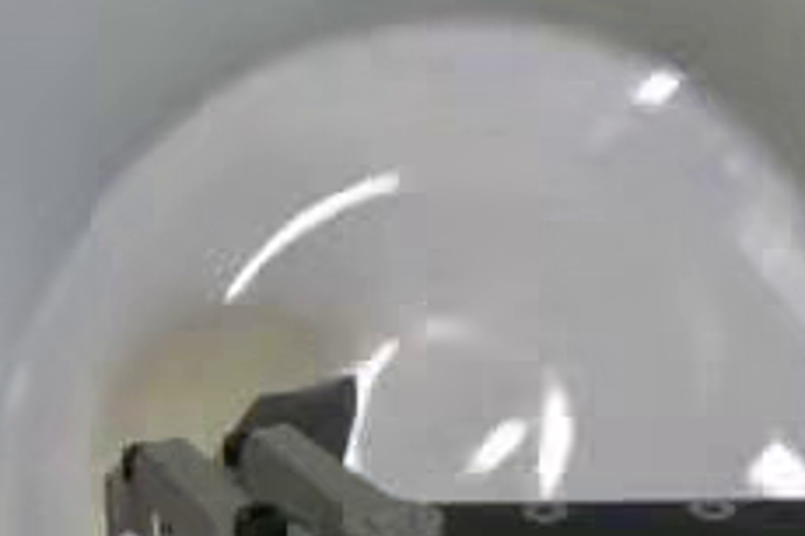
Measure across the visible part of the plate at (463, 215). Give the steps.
True span ≈ 29.5 cm
Opposite edges: (7, 480), (795, 190)
Apparent span = √((795 - 7)² + (480 - 190)²) = 840 px
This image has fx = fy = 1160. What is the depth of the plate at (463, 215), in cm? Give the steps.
Distance = focal length · true span / apparent span = 1160 · 29.5 / 840 = 40.7 cm
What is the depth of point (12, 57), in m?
0.388
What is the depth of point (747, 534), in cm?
15.6
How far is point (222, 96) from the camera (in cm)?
38.3
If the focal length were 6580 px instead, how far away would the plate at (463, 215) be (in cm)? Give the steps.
Distance = focal length · true span / apparent span = 6580 · 29.5 / 840 = 231.1 cm
